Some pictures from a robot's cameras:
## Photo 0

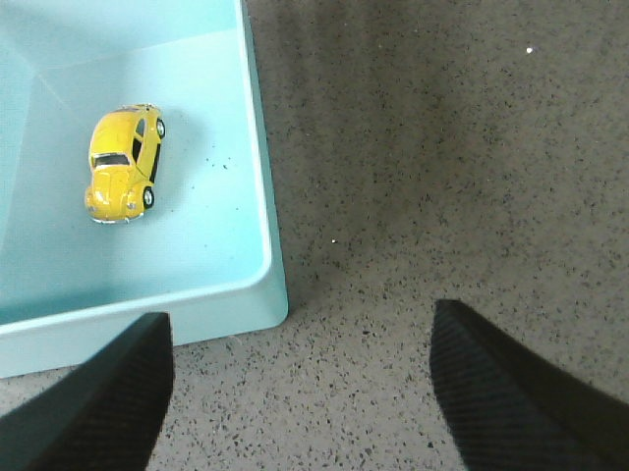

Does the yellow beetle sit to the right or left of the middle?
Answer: left
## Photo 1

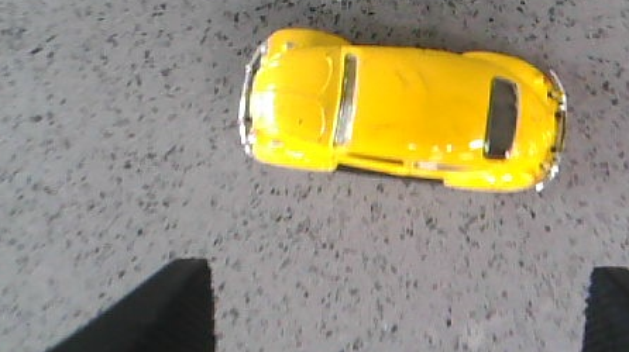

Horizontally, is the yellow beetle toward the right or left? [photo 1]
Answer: right
